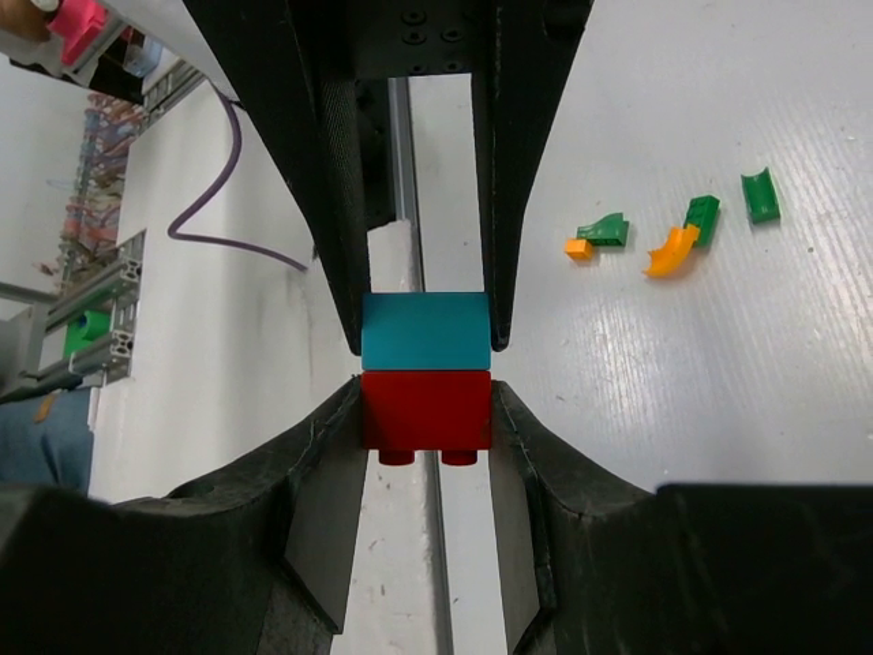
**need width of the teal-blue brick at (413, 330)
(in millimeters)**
~19 mm

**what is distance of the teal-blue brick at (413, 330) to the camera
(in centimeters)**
~13.0 cm

